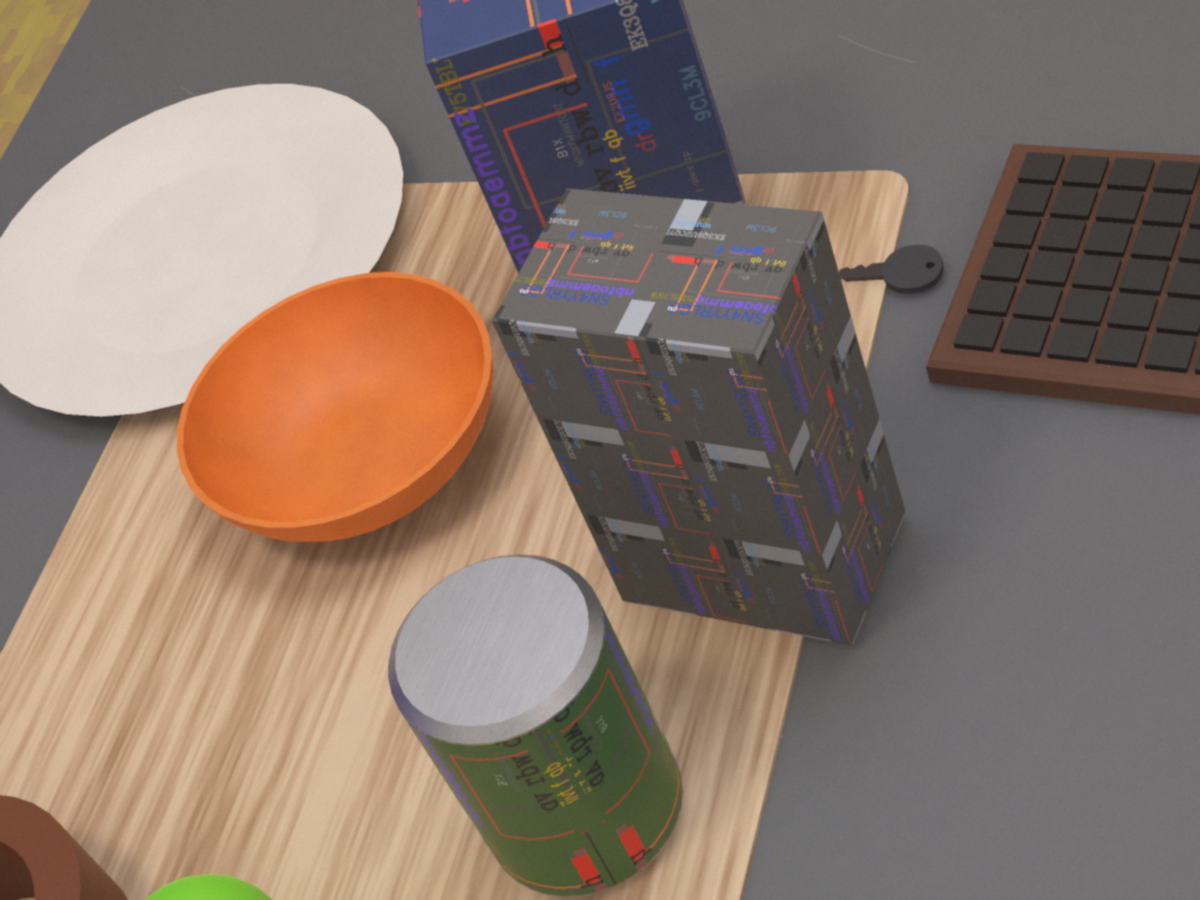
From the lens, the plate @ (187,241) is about 1017 millimetres away.
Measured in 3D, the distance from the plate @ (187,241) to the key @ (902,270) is 367 millimetres.
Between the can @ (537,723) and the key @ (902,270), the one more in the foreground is the can.
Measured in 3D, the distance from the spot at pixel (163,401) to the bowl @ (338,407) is 84 millimetres.
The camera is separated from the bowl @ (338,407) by 908 millimetres.
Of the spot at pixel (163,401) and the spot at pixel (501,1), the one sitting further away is the spot at pixel (163,401).
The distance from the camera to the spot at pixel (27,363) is 977 millimetres.
